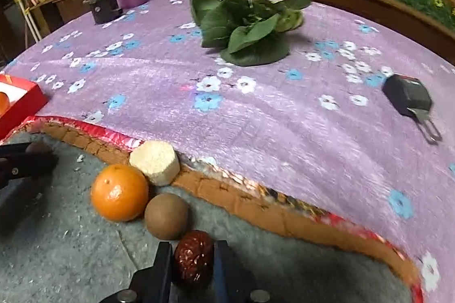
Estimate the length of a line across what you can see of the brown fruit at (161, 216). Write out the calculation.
True span ≈ 2.2 cm
Endpoints: (144, 216), (187, 216)
Span in the image = 187 - 144 = 43 px
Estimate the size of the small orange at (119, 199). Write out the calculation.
True span ≈ 3.2 cm
Endpoints: (119, 164), (119, 221)
Span in the image = 221 - 164 = 57 px
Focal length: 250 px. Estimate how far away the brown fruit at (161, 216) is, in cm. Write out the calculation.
Depth = focal length · true span / span in the image = 250 · 2.2 / 43 = 12.8 cm
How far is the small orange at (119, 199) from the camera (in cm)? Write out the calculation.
Depth = focal length · true span / span in the image = 250 · 3.2 / 57 = 14.0 cm
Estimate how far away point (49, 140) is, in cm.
19.4
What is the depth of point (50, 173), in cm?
17.8
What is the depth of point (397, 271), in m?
0.093
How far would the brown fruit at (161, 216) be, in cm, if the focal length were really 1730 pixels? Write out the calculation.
Depth = focal length · true span / span in the image = 1730 · 2.2 / 43 = 88.5 cm
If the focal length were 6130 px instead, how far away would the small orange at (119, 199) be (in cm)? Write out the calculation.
Depth = focal length · true span / span in the image = 6130 · 3.2 / 57 = 344.1 cm
